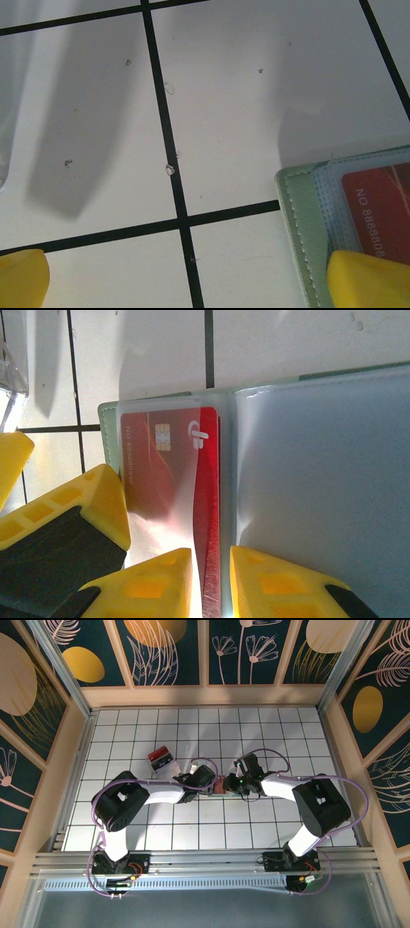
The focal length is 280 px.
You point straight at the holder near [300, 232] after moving 1.6 inches right and 0.2 inches up.
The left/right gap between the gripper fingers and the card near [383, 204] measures 2.6 inches right.
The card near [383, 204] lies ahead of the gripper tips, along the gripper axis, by 0.4 inches.
